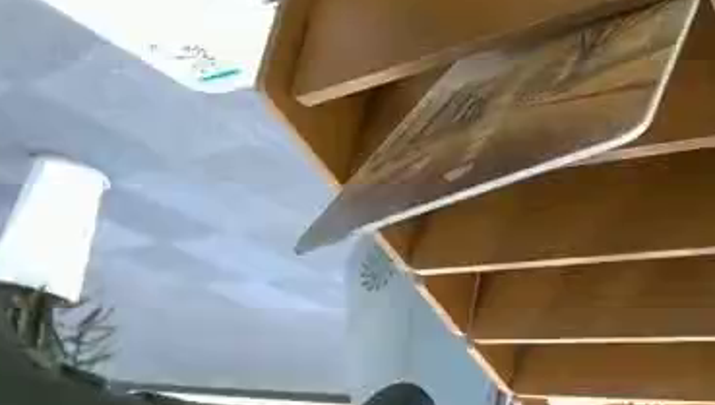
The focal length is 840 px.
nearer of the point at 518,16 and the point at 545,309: point at 518,16
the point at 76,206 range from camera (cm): 290.6
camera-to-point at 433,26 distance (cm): 15.9
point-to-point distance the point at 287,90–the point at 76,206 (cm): 285.5
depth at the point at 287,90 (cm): 18.9
